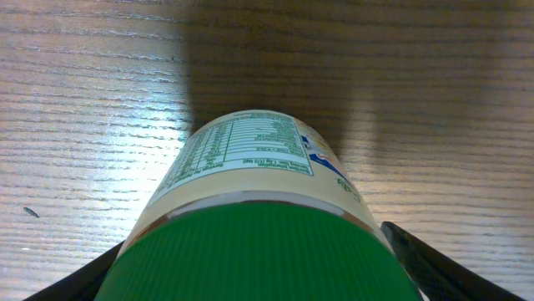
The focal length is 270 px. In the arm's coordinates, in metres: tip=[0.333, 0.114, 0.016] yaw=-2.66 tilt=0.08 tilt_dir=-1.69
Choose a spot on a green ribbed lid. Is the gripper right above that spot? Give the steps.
Green ribbed lid: pixel (247, 251)
Spot straight below the gripper: (261, 204)
Offset right in the picture ≈ -0.004 m
Offset up in the picture ≈ 0.036 m, after correcting for the viewing angle (in raw pixels, the point is below the landing spot)
Picture right, in the arm's axes = (cos(yaw), sin(yaw)) = (cos(-2.66), sin(-2.66)) = (-0.886, -0.463)
Picture up, in the arm's axes = (-sin(yaw), cos(yaw)) = (0.463, -0.886)
Move = offset right · picture right + offset up · picture up = -0.004 · (-0.886, -0.463) + 0.036 · (0.463, -0.886) = (0.020, -0.030) m
New position = tip + move = (0.333, 0.114) + (0.020, -0.030) = (0.353, 0.084) m
Distance to move = √(0.020² + (-0.030)²) = 0.036 m
Lined up (within 0.02 m)? 0.036 ≥ 0.02, so no
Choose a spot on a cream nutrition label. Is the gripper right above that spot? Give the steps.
Cream nutrition label: pixel (251, 141)
Spot straight below the gripper: (261, 204)
Offset right in the picture ≈ -0.004 m
Offset up in the picture ≈ 0.043 m
Picture right, in the arm's axes = (cos(yaw), sin(yaw)) = (cos(-2.66), sin(-2.66)) = (-0.886, -0.463)
Picture up, in the arm's axes = (-sin(yaw), cos(yaw)) = (0.463, -0.886)
Move = offset right · picture right + offset up · picture up = -0.004 · (-0.886, -0.463) + 0.043 · (0.463, -0.886) = (0.023, -0.036) m
New position = tip + move = (0.333, 0.114) + (0.023, -0.036) = (0.356, 0.078) m
Distance to move = √(0.023² + (-0.036)²) = 0.043 m
Lined up (within 0.02 m)? 0.043 ≥ 0.02, so no
